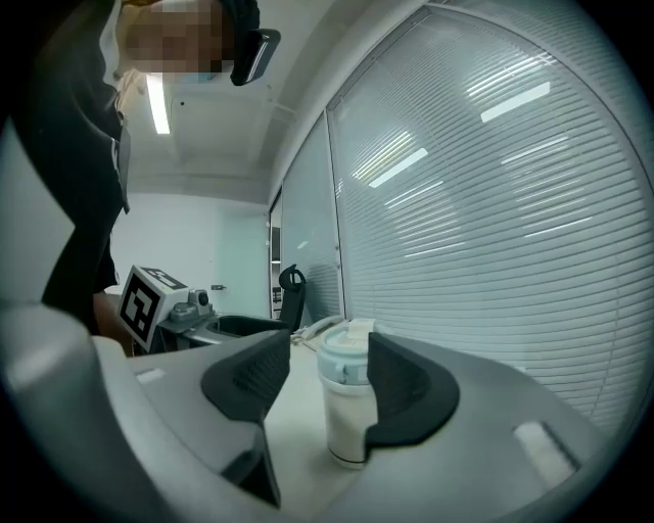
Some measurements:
Q: How far away does pixel x=354, y=168 sit from the point where this was shot? In centimeters, please. Roughly is fine.
A: approximately 71 cm
Q: Can you tell me whether pixel x=360, y=164 or pixel x=405, y=159 is closer to the camera?
A: pixel x=405, y=159
Q: Of pixel x=388, y=189 and pixel x=458, y=330, is the latter farther from the camera? Return a boolean.
A: false
Q: Range to pixel x=260, y=241? In centimeters, please. Roughly is fine.
A: approximately 247 cm
Q: What's the distance from my viewpoint to pixel x=266, y=200? In centimeters, please. Roughly is fine.
A: approximately 265 cm
